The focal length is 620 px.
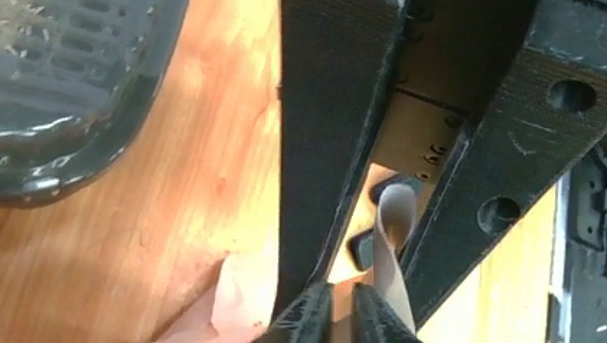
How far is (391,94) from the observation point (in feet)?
0.484

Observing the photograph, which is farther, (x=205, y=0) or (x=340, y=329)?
(x=205, y=0)

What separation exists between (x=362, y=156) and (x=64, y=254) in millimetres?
212

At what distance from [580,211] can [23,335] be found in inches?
15.76

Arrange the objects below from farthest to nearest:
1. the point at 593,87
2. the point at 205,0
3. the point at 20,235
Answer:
the point at 205,0, the point at 20,235, the point at 593,87

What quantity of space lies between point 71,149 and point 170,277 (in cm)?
9.9

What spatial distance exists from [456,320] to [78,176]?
259 mm

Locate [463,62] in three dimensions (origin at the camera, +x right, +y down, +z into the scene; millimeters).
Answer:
(33, -22, 129)

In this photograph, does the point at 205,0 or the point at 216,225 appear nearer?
the point at 216,225

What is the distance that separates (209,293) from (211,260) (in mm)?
18

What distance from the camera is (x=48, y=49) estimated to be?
0.252 metres

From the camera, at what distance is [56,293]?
295 millimetres

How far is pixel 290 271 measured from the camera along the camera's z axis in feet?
0.478

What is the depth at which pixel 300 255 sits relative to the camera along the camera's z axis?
14.4 cm

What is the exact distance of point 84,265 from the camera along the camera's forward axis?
304 millimetres

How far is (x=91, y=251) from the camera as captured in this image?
0.308 m

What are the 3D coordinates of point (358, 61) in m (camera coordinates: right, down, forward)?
(0.010, -0.020, 0.116)

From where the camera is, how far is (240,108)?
371 mm

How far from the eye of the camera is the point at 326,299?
132 millimetres

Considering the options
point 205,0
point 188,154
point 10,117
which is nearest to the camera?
point 10,117

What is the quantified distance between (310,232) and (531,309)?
34.8cm

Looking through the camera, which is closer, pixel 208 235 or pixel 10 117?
pixel 10 117

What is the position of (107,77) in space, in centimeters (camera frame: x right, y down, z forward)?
(-7.8, -3.7, 25.9)
